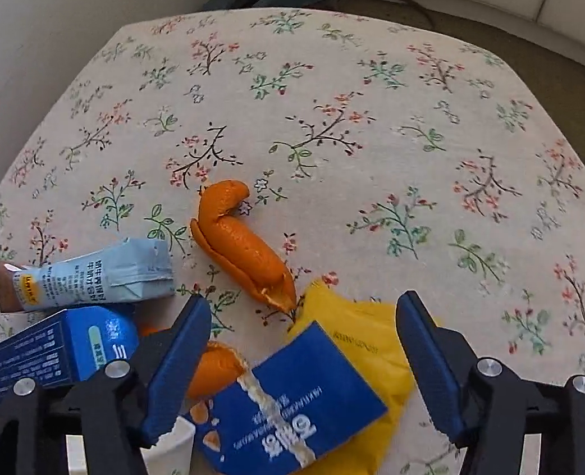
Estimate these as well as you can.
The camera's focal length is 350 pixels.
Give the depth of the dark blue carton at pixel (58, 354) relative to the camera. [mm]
144 millimeters
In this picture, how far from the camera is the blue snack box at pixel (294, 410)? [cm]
14.4 centimeters
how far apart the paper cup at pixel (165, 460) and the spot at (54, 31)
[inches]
22.1 inches
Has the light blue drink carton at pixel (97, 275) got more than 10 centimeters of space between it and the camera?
yep
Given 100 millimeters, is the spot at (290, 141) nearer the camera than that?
nope
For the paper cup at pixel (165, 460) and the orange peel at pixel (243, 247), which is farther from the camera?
the orange peel
